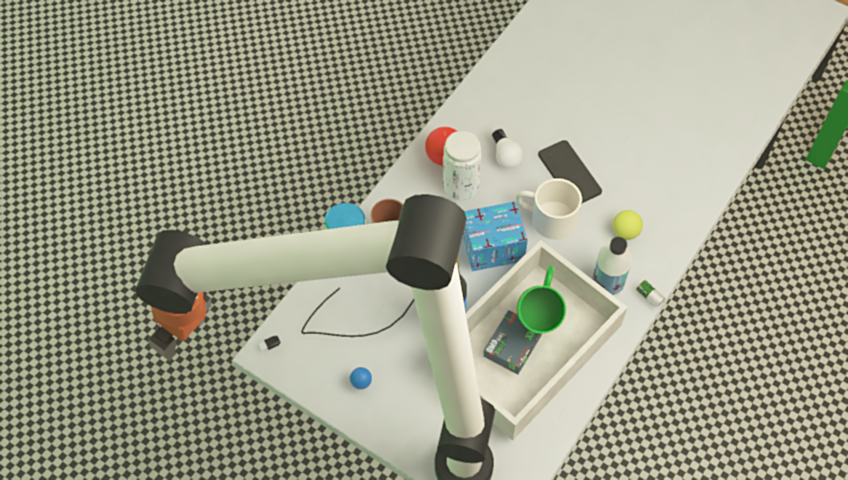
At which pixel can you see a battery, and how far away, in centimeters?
(650, 293), 209.5 centimeters

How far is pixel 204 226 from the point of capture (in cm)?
320.4

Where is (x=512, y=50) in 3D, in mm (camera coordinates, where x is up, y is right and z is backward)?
(397, 185, -2409)

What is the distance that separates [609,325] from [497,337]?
0.198 metres

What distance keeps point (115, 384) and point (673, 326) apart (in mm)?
1463

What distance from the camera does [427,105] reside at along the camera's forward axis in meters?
3.404

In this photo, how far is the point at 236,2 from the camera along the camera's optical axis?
3.609 metres

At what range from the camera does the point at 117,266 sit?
3143 millimetres

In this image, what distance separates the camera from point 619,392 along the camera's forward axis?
294.7cm

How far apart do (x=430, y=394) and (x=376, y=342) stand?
0.140 metres

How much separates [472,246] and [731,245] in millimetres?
1315

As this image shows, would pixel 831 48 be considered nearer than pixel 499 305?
No

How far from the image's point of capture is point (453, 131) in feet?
7.304

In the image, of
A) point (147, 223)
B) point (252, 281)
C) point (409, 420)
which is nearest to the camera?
point (252, 281)

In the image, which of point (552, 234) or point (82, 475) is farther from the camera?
point (82, 475)

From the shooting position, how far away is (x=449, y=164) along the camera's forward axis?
2.131 metres

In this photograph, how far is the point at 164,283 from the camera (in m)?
1.447

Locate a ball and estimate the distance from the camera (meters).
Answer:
[360, 378], 2.003 meters

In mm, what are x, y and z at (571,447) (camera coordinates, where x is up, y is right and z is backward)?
(-357, 253, -1978)
